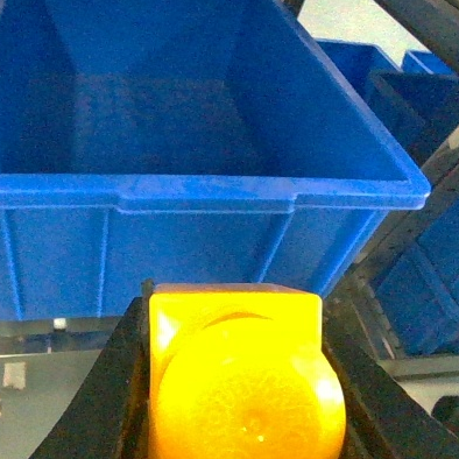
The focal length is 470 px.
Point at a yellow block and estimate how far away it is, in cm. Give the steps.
Location: (247, 404)
Endpoints: (150, 382), (338, 382)
Size in pixels = 338 - 150 = 188 px
True size ≈ 2.6 cm
Depth = focal length * true size / size in pixels = 470 * 2.6 / 188 = 6.5 cm
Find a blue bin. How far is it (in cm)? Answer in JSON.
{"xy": [149, 124], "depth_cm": 68.3}
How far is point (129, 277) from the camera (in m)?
0.382
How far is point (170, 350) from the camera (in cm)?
7.6
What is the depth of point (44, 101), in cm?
65.9
